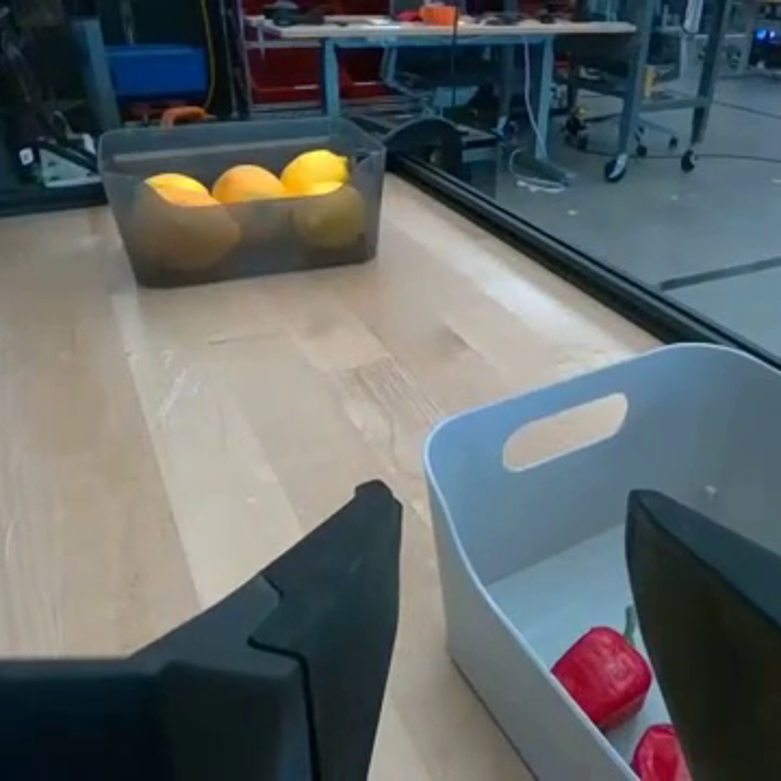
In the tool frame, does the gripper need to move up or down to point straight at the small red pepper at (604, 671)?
down
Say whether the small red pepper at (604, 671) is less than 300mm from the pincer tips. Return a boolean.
true
